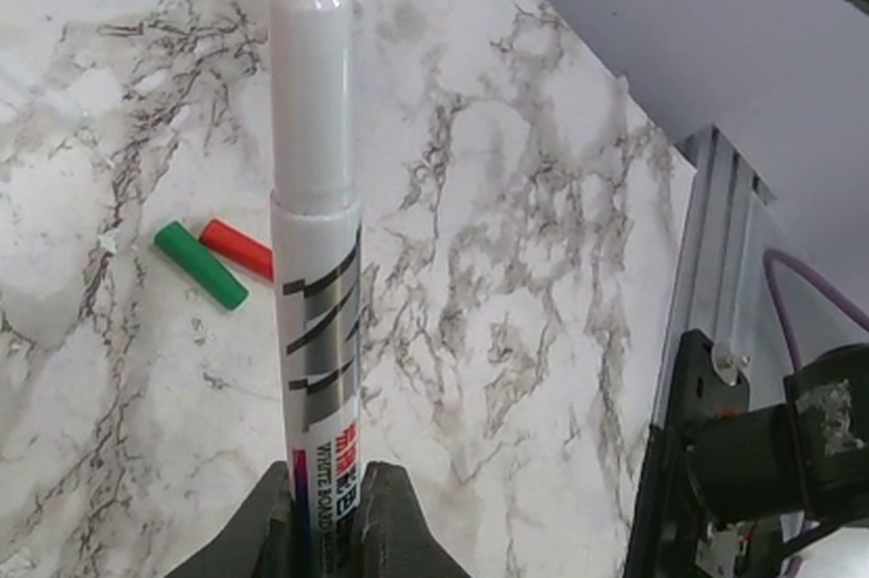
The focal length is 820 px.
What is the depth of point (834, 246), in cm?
70.4
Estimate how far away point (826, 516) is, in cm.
42.2
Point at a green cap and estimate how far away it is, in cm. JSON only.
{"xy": [172, 239], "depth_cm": 31.7}
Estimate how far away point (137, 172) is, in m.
0.325
